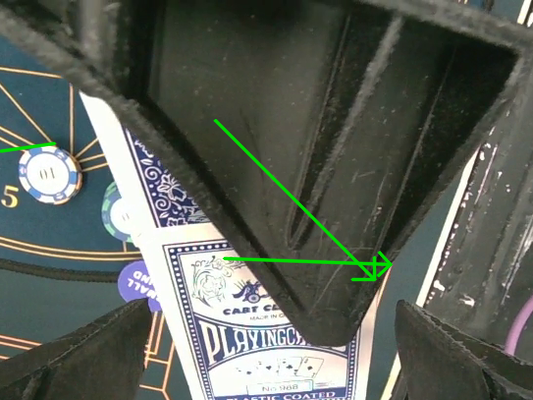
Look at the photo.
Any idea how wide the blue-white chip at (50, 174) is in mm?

44 millimetres.

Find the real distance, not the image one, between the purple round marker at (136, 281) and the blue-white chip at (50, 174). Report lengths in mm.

99 millimetres.

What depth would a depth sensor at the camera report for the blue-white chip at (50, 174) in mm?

294 millimetres.

